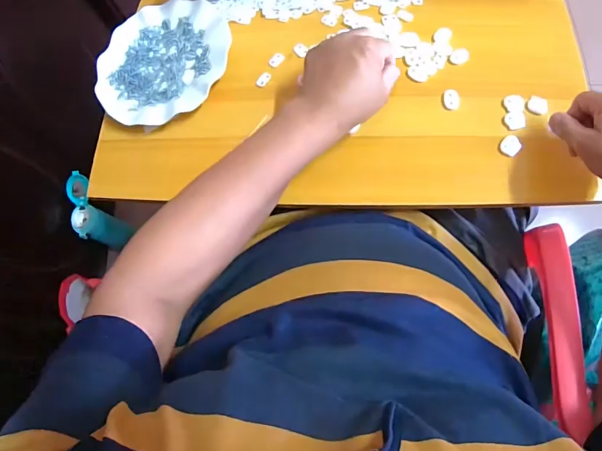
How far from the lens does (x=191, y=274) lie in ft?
1.173

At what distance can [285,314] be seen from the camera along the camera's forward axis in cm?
33.1

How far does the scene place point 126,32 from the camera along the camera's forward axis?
0.533 m

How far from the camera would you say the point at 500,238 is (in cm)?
48.3

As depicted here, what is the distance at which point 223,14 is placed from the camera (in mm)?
527

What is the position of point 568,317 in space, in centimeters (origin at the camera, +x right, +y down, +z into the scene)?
(25.9, 10.2, 38.3)

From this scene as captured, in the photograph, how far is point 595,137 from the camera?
0.321 meters

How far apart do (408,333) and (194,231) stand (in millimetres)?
178

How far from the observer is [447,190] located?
430 mm

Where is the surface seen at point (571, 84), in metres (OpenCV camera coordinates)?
(0.313, -0.154, 0.433)

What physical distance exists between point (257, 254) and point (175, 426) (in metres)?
0.246

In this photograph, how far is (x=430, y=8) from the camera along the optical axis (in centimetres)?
48.1

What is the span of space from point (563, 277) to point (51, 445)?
44.3 cm

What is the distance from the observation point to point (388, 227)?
1.474 ft

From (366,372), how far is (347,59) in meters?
0.272

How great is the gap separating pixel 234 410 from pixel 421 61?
1.332 feet

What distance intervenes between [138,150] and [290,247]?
0.219 m

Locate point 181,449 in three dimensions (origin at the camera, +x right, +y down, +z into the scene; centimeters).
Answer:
(-6.2, 11.5, 20.3)
